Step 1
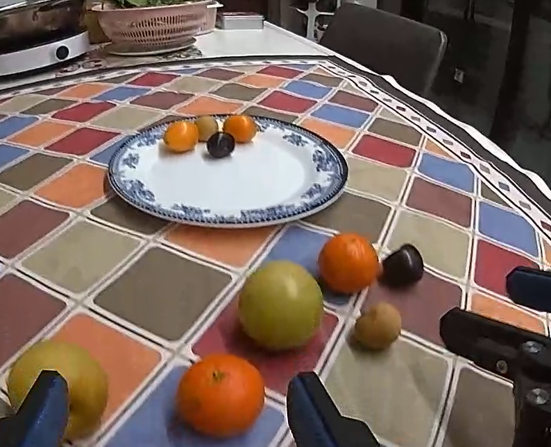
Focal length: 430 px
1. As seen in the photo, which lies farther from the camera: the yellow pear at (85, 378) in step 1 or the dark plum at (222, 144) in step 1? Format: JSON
{"estimate": "dark plum"}
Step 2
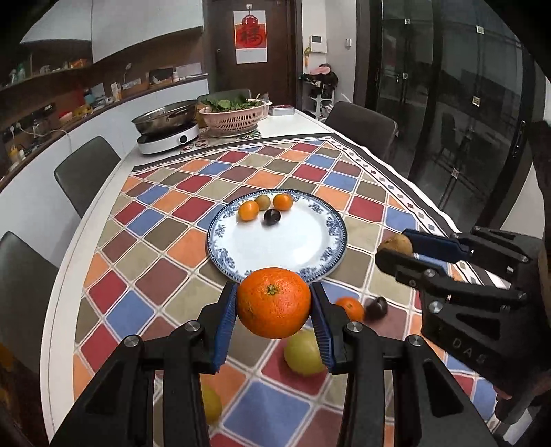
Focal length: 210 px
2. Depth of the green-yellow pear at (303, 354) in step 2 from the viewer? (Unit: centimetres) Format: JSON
{"estimate_cm": 17.2}
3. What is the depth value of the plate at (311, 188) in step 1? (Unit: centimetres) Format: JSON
{"estimate_cm": 36.3}
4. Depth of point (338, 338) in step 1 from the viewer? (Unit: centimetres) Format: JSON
{"estimate_cm": 24.4}
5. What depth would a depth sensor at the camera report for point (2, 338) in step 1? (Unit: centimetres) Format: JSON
{"estimate_cm": 21.1}
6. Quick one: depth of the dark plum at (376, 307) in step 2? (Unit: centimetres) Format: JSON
{"estimate_cm": 21.7}
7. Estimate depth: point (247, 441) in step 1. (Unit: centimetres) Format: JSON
{"estimate_cm": 18.4}
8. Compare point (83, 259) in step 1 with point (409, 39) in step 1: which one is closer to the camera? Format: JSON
{"estimate": "point (83, 259) in step 1"}
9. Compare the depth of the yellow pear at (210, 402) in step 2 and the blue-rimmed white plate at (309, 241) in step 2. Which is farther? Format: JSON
{"estimate": "blue-rimmed white plate"}
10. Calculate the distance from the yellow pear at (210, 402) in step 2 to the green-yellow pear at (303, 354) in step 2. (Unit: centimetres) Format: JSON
{"estimate_cm": 9.9}
